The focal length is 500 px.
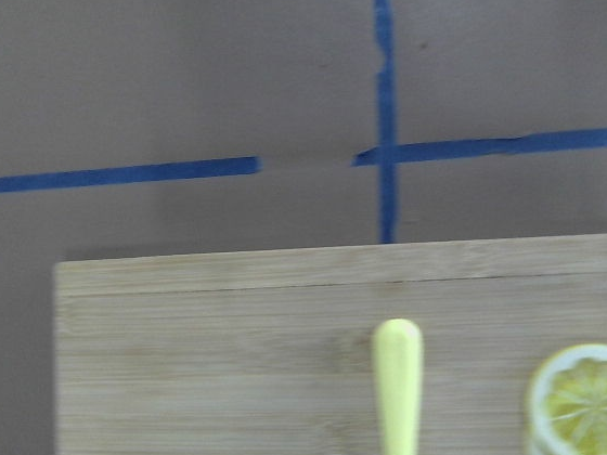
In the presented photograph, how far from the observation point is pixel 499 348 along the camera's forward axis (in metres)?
0.247

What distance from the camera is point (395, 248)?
0.257 metres

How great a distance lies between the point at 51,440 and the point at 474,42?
0.337m

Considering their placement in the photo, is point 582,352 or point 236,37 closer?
point 582,352

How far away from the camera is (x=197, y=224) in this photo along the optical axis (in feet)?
0.959

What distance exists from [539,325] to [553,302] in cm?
1.3

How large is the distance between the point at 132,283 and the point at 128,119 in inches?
3.83

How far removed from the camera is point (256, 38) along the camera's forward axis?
287 millimetres

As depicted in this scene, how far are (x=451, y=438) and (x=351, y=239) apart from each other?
4.46 inches

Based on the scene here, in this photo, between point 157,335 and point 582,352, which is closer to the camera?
point 582,352

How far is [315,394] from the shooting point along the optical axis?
0.861 ft

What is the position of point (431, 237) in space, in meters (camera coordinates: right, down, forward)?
(0.069, 0.006, 0.269)

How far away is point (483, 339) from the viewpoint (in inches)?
9.78

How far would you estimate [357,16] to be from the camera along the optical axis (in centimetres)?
27.7

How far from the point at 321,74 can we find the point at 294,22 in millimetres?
34

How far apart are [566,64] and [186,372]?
0.260m

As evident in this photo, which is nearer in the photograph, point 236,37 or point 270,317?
point 270,317

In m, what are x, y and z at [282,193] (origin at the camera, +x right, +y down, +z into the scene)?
(-0.012, -0.019, 0.284)

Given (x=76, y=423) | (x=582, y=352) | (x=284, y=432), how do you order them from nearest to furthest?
(x=582, y=352) < (x=284, y=432) < (x=76, y=423)

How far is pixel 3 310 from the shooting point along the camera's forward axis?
1.029ft

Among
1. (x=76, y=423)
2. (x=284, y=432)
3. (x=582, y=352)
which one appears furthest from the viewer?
(x=76, y=423)

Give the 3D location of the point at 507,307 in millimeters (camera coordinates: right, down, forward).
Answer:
(102, 40, 247)

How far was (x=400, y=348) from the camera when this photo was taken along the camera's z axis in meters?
0.250
